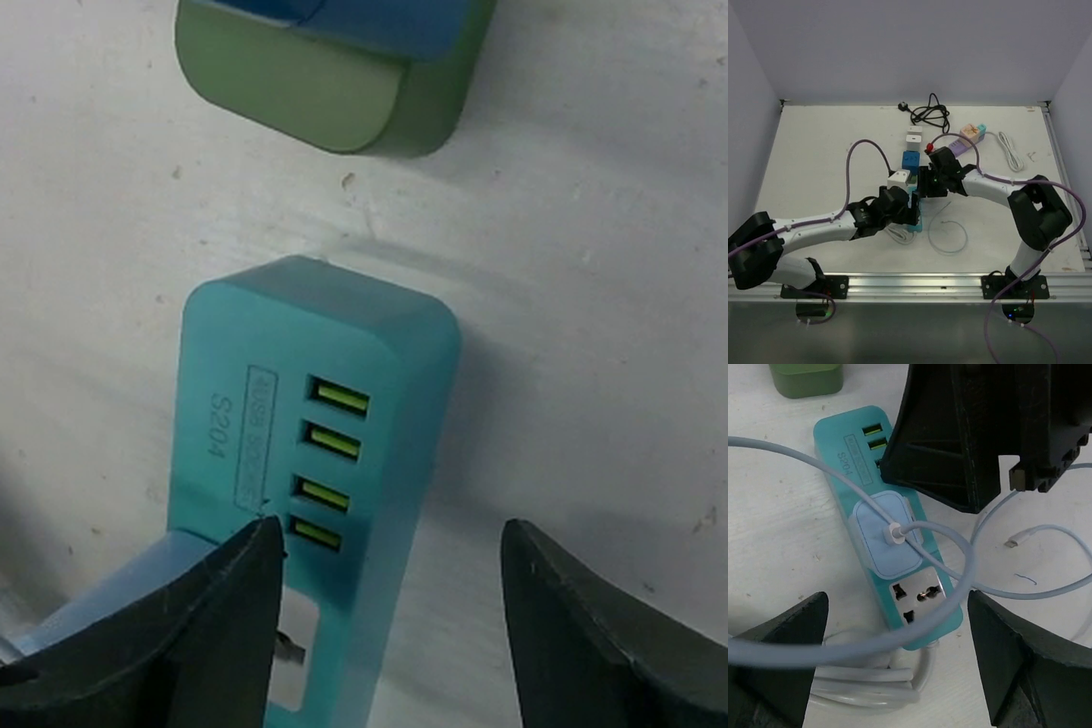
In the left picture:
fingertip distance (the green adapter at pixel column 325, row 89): 81 millimetres.
